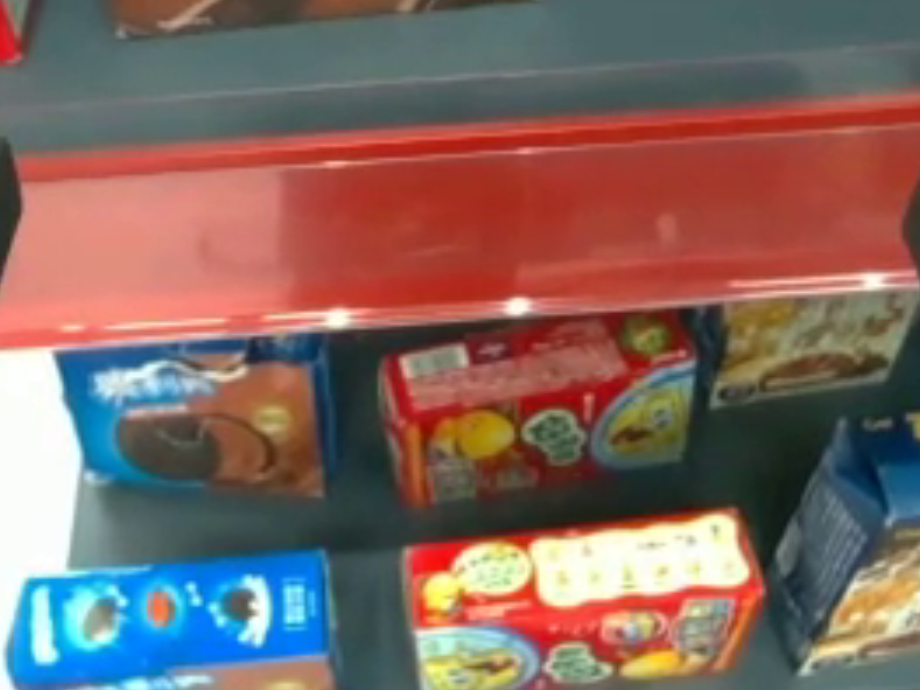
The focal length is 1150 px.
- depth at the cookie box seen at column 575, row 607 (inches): 18
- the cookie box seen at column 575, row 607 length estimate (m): 0.14
